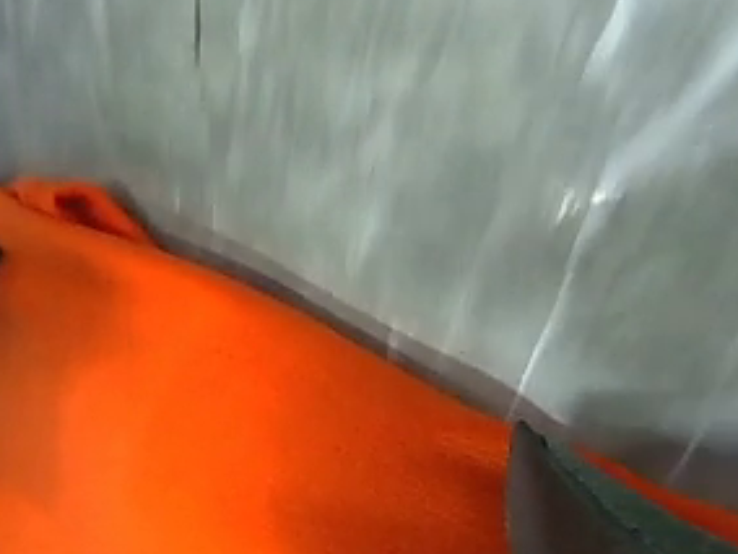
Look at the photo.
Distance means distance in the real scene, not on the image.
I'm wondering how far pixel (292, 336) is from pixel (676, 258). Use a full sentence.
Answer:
The direct distance between pixel (676, 258) and pixel (292, 336) works out to 7.4 centimeters.
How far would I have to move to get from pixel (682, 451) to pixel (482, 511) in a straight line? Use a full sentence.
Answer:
A string stretched from pixel (682, 451) to pixel (482, 511) would measure 3.5 centimeters.
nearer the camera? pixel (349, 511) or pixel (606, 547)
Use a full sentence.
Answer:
In the depth comparison of pixel (349, 511) and pixel (606, 547), the closer one is pixel (606, 547).
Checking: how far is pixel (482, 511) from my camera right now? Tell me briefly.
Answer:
Pixel (482, 511) lies at roughly 15.9 centimeters from the camera.
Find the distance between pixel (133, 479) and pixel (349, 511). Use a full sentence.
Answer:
Measured point to point, pixel (133, 479) and pixel (349, 511) are 5.7 centimeters apart.
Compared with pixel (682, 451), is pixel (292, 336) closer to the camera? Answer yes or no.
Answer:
No.
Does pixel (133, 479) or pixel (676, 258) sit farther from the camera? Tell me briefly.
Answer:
For pixel (133, 479) versus pixel (676, 258), the deeper object is pixel (133, 479).
